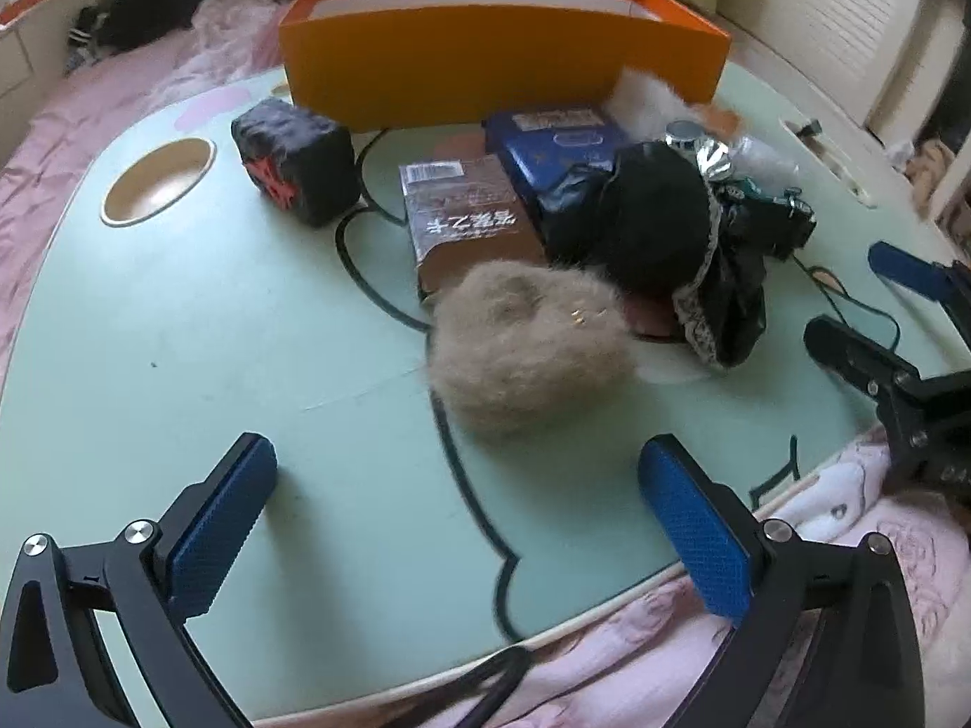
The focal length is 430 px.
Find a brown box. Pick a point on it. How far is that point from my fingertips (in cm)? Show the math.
Where the fingertips would meet: at (454, 427), depth ~ 13.1 cm
Brown box: at (466, 217), depth ~ 13.6 cm
Ahead = object depth - fingertip depth = 13.6 - 13.1 = 0.5 cm
Right of the fingertips ~ 0.4 cm
Down from the fingertips ~ -6.6 cm
Distance = sqrt(ahead**2 + right**2 + down**2) = sqrt(0.5**2 + 0.4**2 + (-6.6)**2) = 6.6 cm
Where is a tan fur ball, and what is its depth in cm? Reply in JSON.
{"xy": [525, 340], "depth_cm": 10.0}
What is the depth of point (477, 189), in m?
0.145
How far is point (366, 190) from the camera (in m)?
0.177
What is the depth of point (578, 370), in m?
0.099
